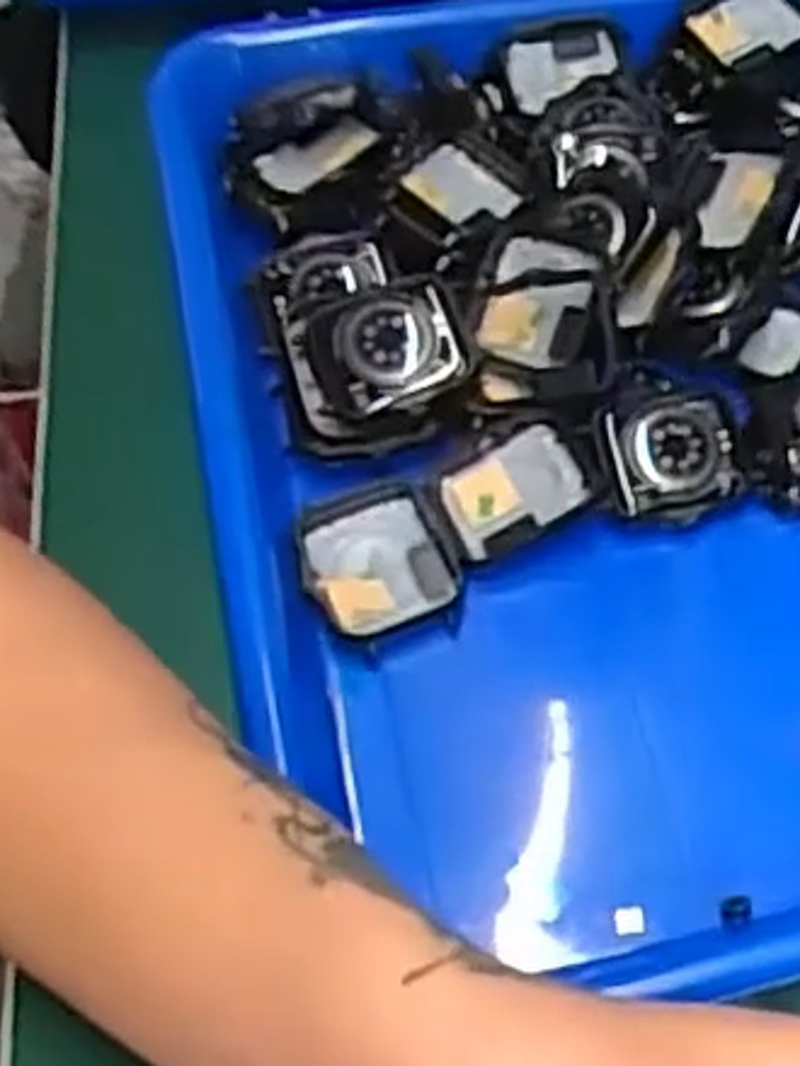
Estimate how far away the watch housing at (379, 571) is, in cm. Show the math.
Edges: (303, 587), (448, 537)
Physical size ≈ 4.1 cm
Size in pixels = sqrt((448 - 303)^2 + (587 - 537)^2) = 153 px
Focal length ≈ 1440 px
Depth = focal length * physical size / size in pixels = 1440 * 4.1 / 153 = 38.6 cm
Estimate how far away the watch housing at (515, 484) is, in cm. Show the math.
Edges: (447, 521), (588, 450)
Physical size ≈ 4.3 cm
Size in pixels = sqrt((588 - 447)^2 + (521 - 450)^2) = 158 px
Depth = focal length * physical size / size in pixels = 1440 * 4.3 / 158 = 39.2 cm
